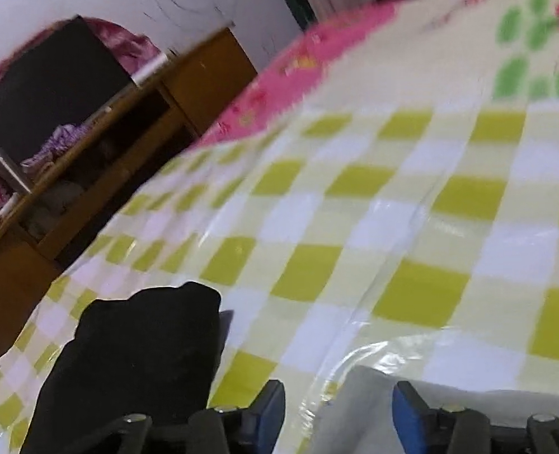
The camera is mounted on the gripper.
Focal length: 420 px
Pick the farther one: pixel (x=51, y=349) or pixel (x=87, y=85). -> pixel (x=87, y=85)
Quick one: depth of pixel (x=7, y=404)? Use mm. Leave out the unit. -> 498
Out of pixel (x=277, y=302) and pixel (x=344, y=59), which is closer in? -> pixel (x=277, y=302)
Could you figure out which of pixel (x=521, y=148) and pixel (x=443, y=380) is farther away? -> pixel (x=521, y=148)
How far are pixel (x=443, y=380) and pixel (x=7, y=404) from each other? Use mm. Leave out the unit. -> 618
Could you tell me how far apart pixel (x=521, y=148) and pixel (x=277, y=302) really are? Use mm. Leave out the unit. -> 261
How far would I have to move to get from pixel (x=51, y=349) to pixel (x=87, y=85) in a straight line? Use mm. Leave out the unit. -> 1174
